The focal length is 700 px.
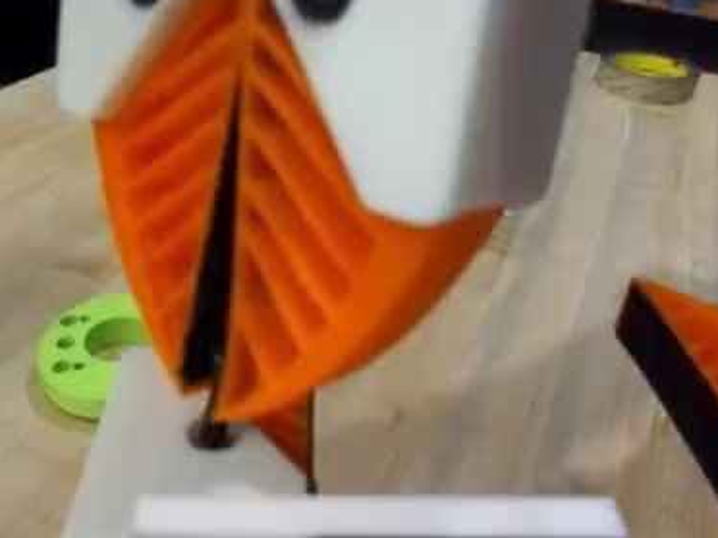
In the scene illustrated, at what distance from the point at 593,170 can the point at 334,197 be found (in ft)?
1.877

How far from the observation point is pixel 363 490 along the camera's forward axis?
0.342 metres

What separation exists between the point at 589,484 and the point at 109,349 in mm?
266

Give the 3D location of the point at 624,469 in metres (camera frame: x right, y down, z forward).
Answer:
(0.133, 0.101, 0.369)

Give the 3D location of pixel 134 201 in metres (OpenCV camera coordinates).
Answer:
(-0.049, -0.015, 0.149)

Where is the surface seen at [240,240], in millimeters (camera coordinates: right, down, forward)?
(-23, -6, 134)

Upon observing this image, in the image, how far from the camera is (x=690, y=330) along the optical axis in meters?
0.181

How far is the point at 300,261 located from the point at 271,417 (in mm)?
44

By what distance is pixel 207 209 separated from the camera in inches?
5.65

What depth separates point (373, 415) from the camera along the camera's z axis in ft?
1.249

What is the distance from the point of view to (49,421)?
0.355 metres

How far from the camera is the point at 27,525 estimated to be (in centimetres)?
30.7

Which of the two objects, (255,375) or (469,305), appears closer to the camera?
(255,375)

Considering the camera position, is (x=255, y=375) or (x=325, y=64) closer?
(x=325, y=64)

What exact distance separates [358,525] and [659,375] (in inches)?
5.22

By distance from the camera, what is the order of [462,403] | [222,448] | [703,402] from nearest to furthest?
1. [222,448]
2. [703,402]
3. [462,403]

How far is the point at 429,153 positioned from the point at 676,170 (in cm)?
62.9

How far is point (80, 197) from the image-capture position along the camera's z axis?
1.760 ft

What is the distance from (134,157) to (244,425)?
62 mm

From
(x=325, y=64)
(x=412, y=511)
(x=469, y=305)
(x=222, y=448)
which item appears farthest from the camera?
(x=469, y=305)

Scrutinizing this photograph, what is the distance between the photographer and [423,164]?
100 mm

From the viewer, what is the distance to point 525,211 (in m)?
0.575

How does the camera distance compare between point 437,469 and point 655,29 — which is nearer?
point 437,469
